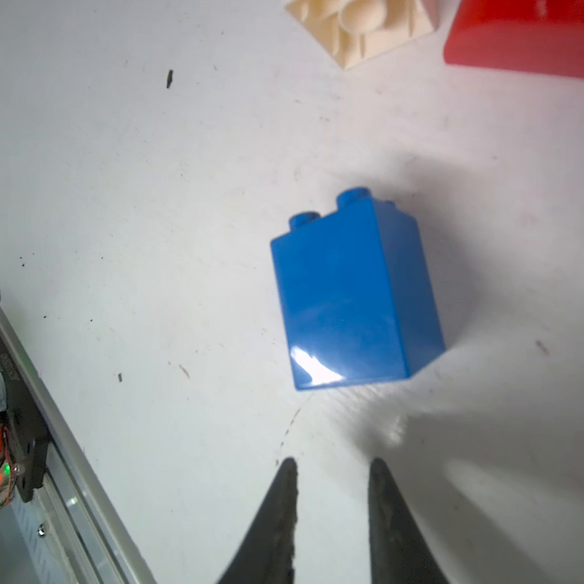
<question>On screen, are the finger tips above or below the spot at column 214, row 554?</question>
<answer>Above.</answer>
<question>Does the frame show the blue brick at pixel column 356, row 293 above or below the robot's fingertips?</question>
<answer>Above.</answer>
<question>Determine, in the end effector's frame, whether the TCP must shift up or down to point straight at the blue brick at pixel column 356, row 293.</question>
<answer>Up.</answer>
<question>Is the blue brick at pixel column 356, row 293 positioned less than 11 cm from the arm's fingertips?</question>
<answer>Yes.</answer>
